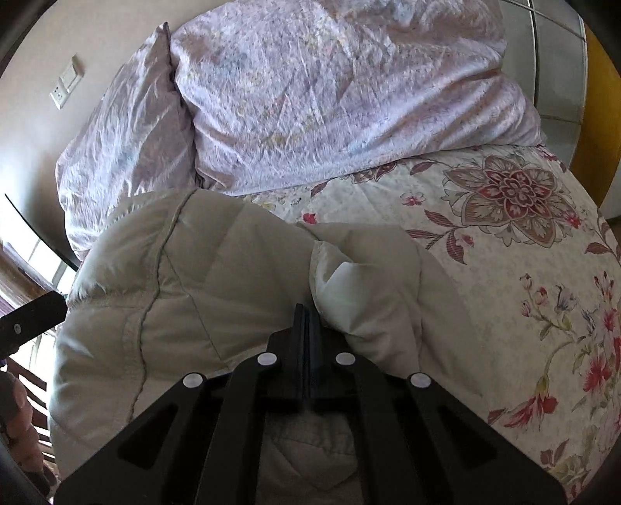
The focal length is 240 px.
Q1. how far away is the spot at pixel 147,90 from the camera in this shot
A1. The camera is 9.0 in from the spot at pixel 147,90.

Q2. how far away is the spot at pixel 436,122 from the camera in this shot
A2. The camera is 8.4 in from the spot at pixel 436,122.

Q3. how far away is the spot at pixel 441,93 from the camera in this shot
A3. The camera is 7.5 in from the spot at pixel 441,93.

Q4. how far away is the spot at pixel 385,180 from the camera in this shot
A4. The camera is 9.9 in from the spot at pixel 385,180.

Q5. how far away is the spot at pixel 229,296 from the camera in this shot
A5. The camera is 4.7 in from the spot at pixel 229,296.

Q6. how far away is the spot at pixel 205,63 from the camera in this shot
A6. The camera is 8.2 in from the spot at pixel 205,63.

